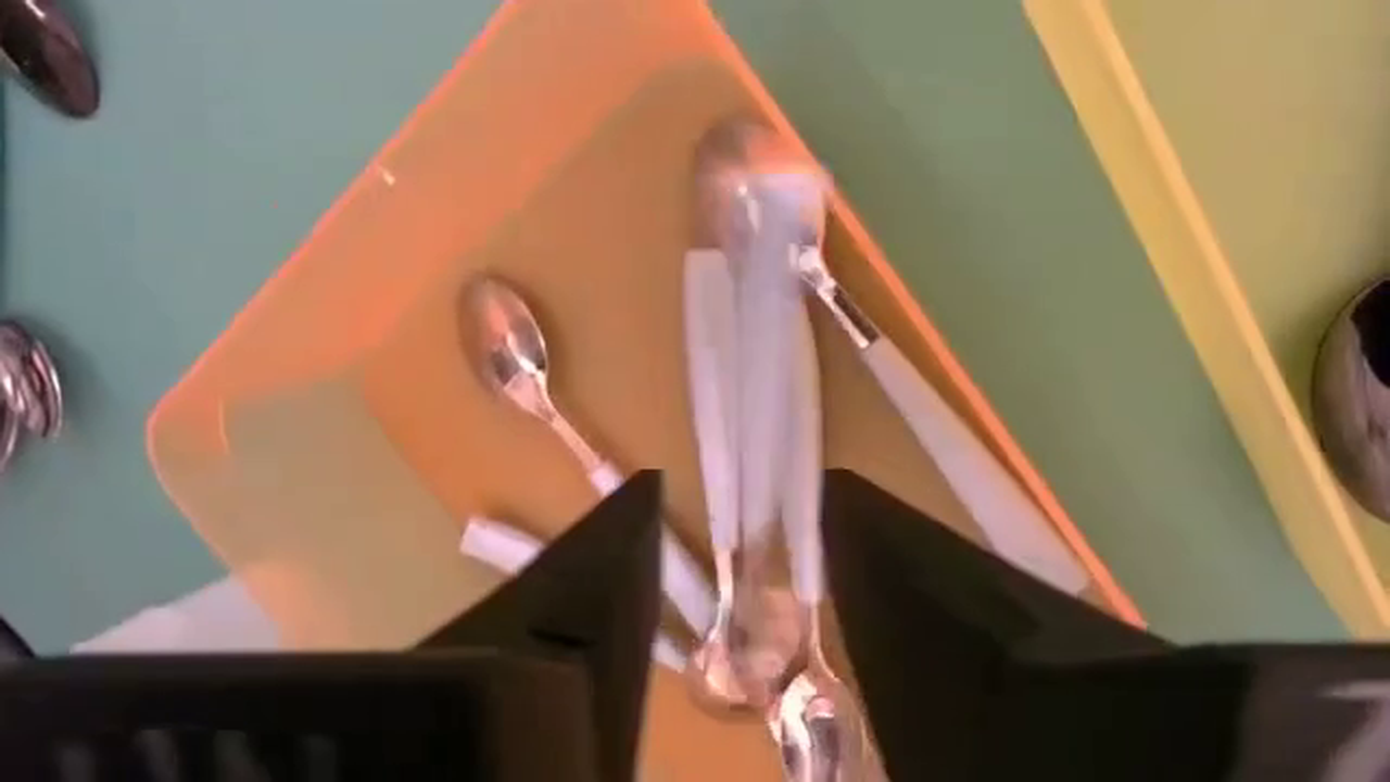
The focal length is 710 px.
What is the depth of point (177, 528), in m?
0.30
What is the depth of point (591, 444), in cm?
22.4
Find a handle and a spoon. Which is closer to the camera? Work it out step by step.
Handle: pixel (1021, 533), depth ≈ 18.5 cm
Spoon: pixel (1354, 355), depth ≈ 15.1 cm
Depths: 15.1 < 18.5
Closer: spoon
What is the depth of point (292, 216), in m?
0.23
